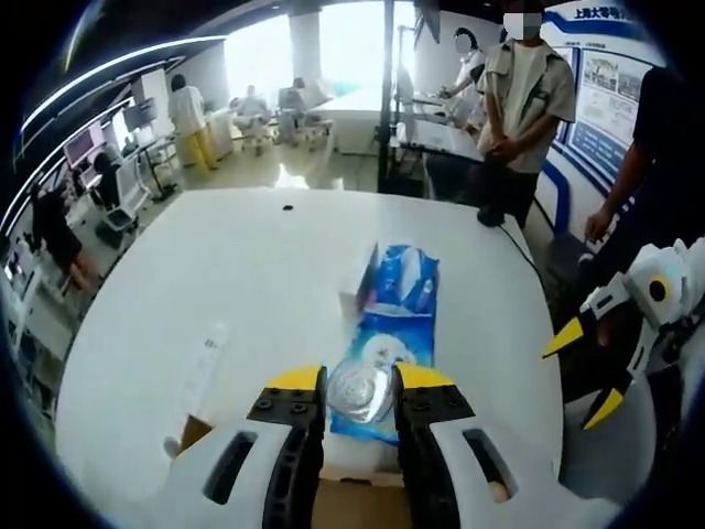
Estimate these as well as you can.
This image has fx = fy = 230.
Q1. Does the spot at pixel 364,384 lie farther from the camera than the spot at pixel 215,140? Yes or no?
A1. No

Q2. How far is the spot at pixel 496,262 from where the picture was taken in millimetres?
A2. Approx. 431 millimetres

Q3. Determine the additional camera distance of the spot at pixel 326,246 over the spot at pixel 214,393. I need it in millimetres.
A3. Approx. 212 millimetres

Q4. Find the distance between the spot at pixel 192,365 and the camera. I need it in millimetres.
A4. Approx. 284 millimetres

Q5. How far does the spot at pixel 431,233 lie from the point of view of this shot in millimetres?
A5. Approx. 494 millimetres

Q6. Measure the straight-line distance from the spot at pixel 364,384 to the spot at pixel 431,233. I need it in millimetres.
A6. Approx. 441 millimetres

